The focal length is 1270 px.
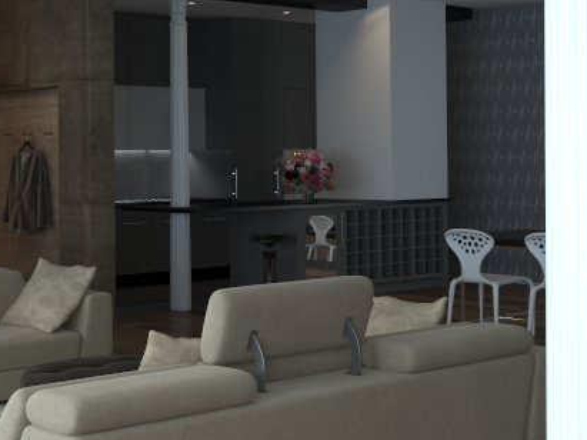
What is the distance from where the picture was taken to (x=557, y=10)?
2.06 meters

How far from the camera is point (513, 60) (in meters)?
14.1

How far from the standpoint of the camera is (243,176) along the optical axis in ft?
48.0

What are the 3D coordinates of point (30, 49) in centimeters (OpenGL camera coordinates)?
(-224, 146, -1061)

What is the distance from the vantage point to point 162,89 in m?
14.2

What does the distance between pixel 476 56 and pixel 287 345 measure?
10285 mm

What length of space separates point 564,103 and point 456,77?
1271 cm

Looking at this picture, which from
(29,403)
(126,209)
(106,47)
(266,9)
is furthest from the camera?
(266,9)

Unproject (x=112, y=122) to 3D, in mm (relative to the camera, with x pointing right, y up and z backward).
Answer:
(-1480, 798, -10277)

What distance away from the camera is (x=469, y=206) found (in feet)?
47.8

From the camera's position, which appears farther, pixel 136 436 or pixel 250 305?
pixel 250 305

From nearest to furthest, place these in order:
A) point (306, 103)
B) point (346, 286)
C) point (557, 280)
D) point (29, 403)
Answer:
point (557, 280), point (29, 403), point (346, 286), point (306, 103)

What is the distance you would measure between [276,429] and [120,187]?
10275mm

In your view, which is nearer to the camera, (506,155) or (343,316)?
(343,316)

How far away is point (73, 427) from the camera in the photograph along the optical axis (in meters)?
3.66

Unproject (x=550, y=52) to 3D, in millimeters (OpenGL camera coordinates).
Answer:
(407, 270, -2083)

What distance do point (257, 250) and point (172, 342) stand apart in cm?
799

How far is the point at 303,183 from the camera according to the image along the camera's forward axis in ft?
40.9

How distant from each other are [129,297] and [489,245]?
13.6 feet

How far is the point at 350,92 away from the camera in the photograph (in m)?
13.3

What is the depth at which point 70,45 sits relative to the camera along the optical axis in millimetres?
10225

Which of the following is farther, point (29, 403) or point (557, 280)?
point (29, 403)

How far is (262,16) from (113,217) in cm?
493
